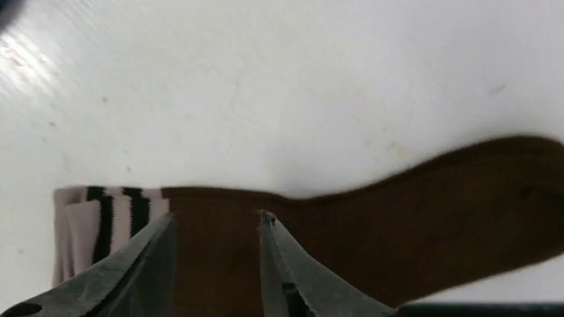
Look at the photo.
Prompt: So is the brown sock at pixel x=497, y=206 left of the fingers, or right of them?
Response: Right.

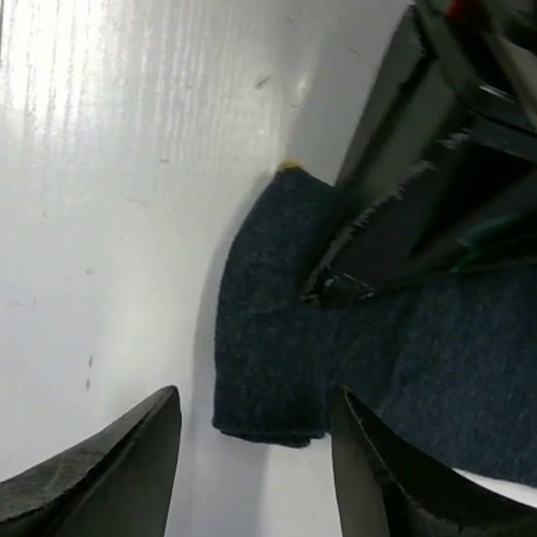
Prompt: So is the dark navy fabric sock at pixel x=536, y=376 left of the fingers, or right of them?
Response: Right.

